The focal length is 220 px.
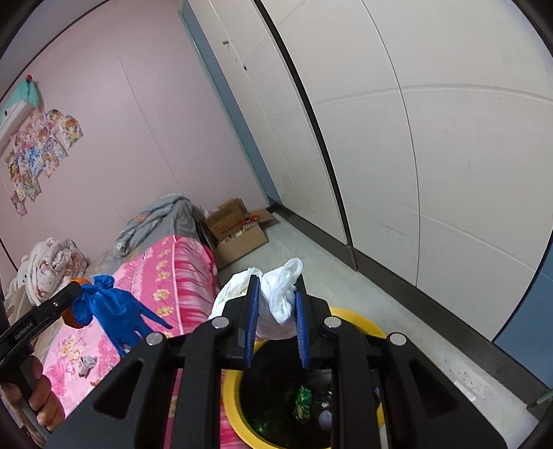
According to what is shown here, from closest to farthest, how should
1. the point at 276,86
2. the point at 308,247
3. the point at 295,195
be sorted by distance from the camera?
the point at 276,86
the point at 295,195
the point at 308,247

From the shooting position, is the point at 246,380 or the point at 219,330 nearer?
the point at 219,330

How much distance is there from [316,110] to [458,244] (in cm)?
58.4

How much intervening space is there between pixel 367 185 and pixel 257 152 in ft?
3.306

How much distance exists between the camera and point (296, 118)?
0.770m

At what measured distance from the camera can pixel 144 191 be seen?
1.539 m

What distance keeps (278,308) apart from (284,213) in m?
1.610

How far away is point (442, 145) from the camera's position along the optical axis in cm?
32.0

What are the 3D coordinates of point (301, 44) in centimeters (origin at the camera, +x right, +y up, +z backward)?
(7.3, 53.8, -47.7)

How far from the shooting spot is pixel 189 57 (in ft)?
4.185

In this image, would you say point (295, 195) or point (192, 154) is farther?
point (192, 154)

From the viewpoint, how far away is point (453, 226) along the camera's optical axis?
0.384 m

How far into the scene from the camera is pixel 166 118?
1.411m

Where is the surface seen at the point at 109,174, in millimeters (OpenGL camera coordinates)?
(-1378, 415, -1360)

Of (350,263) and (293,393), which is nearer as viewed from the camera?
(293,393)

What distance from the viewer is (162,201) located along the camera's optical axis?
1.435 metres

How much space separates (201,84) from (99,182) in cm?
118.1

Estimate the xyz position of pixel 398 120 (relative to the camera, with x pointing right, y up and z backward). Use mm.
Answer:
(274, 235, -392)

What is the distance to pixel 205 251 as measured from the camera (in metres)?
0.885

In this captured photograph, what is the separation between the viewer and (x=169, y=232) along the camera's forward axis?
1060mm

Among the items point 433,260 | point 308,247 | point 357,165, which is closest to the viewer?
point 433,260

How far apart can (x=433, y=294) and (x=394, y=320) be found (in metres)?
0.265

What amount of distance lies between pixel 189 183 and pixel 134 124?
0.714 m
